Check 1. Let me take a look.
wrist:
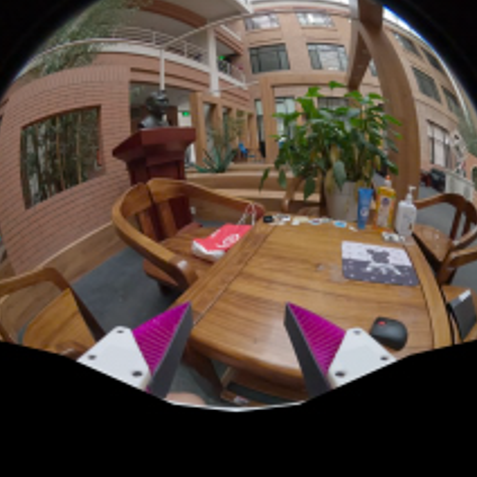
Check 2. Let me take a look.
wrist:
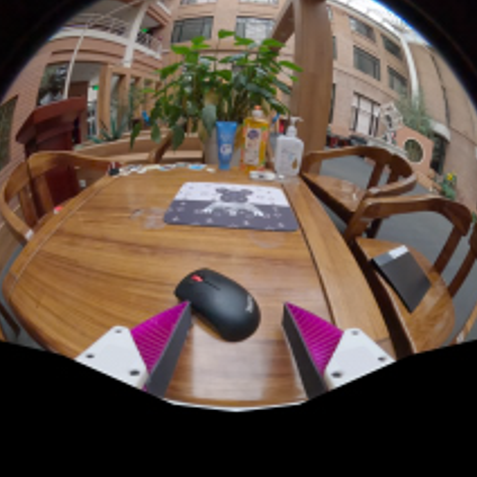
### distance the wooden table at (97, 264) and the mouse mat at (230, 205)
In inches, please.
11.0 inches

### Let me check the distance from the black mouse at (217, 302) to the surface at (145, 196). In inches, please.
13.8 inches

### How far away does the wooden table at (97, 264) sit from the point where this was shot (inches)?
9.3 inches

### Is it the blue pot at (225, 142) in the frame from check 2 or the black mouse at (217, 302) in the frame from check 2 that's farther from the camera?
the blue pot

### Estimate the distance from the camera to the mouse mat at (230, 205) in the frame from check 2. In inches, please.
16.0 inches

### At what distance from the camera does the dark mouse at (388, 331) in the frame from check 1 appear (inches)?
9.6 inches

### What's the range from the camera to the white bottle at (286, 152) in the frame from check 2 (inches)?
22.4 inches

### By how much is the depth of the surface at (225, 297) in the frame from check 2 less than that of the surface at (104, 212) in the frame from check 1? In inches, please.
58.8 inches

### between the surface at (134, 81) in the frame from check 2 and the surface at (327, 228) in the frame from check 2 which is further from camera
the surface at (134, 81) in the frame from check 2

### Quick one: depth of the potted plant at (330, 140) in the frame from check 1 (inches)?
37.4 inches

